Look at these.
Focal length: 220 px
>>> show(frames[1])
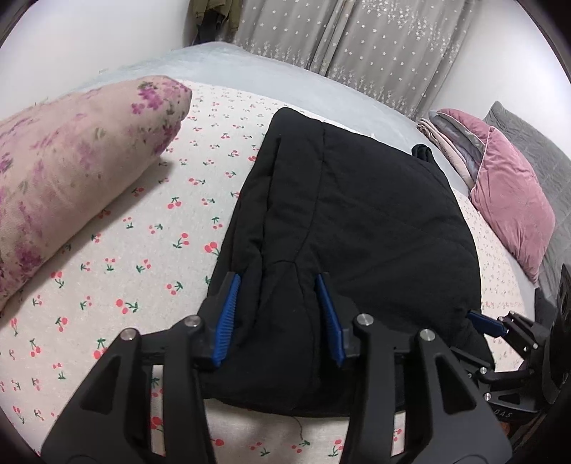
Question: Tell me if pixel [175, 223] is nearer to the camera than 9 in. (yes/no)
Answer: Yes.

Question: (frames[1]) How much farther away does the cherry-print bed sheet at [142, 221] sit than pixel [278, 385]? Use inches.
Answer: 2.8 in.

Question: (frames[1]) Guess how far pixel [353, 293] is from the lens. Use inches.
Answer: 5.9 in.

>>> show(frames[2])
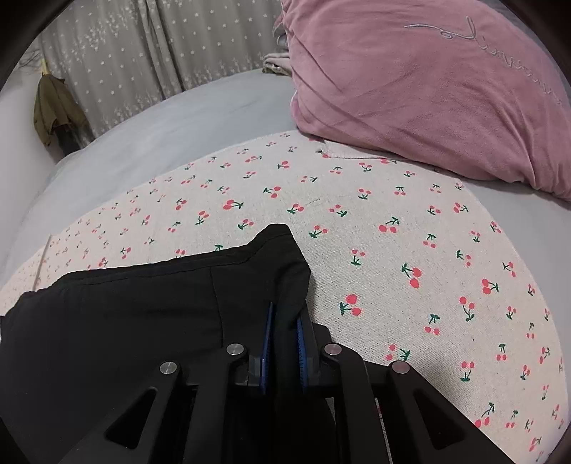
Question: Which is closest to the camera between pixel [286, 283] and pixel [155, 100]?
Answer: Pixel [286, 283].

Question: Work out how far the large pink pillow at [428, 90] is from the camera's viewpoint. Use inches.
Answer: 5.7 in.

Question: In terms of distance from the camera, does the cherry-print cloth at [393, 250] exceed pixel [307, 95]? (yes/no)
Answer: No.

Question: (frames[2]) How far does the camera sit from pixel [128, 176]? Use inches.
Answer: 11.2 in.

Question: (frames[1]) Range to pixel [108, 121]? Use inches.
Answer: 4.4 in.

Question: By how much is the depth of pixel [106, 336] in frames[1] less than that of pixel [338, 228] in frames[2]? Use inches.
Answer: 2.5 in.

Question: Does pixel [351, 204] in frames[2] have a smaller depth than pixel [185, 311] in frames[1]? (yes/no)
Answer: No.

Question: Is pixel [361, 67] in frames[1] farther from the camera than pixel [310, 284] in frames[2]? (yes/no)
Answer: Yes.

